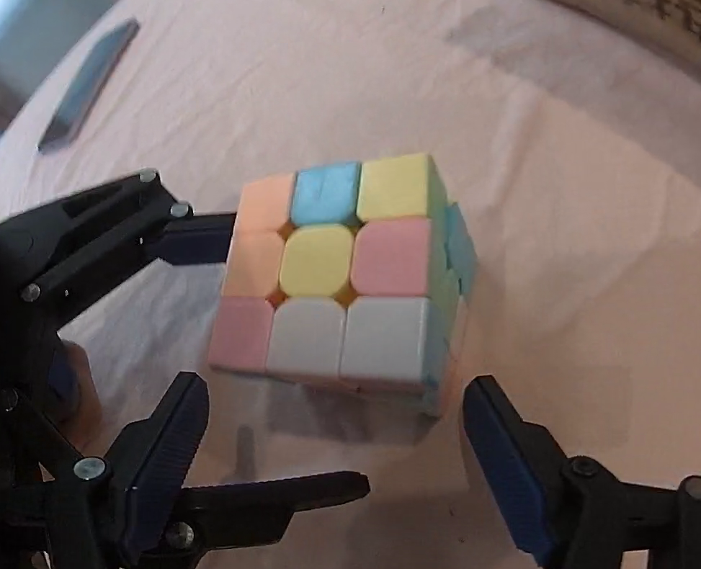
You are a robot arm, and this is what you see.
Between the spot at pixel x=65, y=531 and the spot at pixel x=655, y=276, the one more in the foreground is the spot at pixel x=65, y=531.
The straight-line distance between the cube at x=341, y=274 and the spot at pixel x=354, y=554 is 9.9 centimeters.
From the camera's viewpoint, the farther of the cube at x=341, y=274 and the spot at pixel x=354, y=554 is the spot at pixel x=354, y=554.
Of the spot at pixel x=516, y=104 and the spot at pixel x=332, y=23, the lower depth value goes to the spot at pixel x=516, y=104.
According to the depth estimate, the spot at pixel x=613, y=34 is 15.6 centimeters from the camera.
